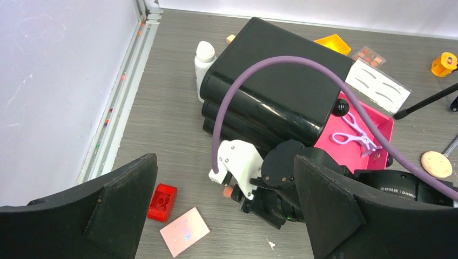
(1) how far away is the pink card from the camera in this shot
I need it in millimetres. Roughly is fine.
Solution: 407 mm.
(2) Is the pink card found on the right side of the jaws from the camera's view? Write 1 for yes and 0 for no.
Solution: 0
